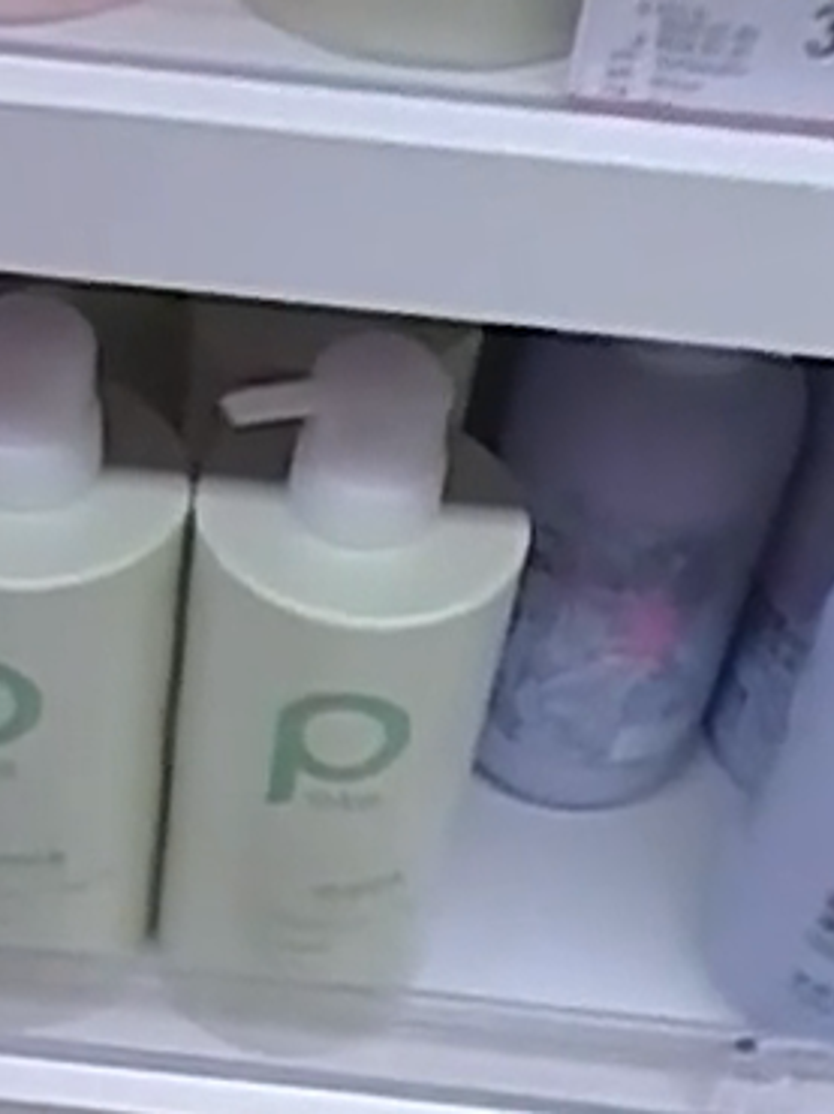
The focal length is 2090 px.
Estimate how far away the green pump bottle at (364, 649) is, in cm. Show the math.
Edge pixels: (378, 330), (313, 1051)
Physical span ≈ 18.6 cm
Span in the image = √((378 - 313)² + (1051 - 330)²) = 724 px
Distance = focal length · physical span / span in the image = 2090 · 18.6 / 724 = 53.7 cm
